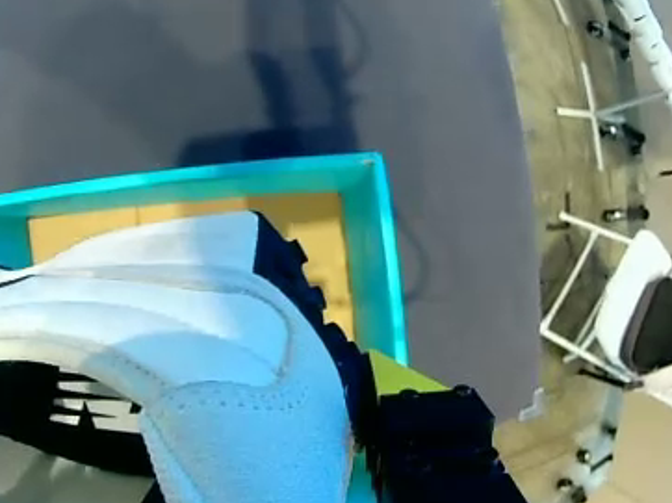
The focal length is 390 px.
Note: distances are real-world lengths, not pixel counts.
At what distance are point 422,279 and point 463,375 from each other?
135mm

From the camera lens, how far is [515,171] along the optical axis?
1.422ft

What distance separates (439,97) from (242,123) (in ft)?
0.73

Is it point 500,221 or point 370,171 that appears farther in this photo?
point 500,221

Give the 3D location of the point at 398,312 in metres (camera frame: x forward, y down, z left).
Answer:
(0.270, 0.043, -0.043)

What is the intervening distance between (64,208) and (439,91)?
415 millimetres

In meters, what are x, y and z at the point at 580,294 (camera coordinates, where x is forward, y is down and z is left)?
(1.355, 0.199, -0.973)

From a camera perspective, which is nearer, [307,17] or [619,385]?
[307,17]

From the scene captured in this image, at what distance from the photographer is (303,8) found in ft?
1.25

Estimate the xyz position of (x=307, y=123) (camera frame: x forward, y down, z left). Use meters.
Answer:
(0.391, -0.132, 0.030)

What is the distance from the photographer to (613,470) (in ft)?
4.33

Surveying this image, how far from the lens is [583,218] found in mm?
1337

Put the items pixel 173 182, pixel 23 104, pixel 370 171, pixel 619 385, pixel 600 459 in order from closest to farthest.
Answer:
1. pixel 173 182
2. pixel 370 171
3. pixel 23 104
4. pixel 619 385
5. pixel 600 459

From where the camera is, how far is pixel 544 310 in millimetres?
1325

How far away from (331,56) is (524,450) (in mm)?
1651

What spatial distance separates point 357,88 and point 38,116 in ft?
1.24

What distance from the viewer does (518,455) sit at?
4.483ft

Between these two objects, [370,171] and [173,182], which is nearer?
[173,182]

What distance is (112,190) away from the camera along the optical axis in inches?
9.29

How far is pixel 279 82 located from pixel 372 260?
21.8 centimetres

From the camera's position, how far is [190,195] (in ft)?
1.09

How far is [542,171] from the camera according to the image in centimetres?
129.0

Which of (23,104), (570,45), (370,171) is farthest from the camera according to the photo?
(570,45)
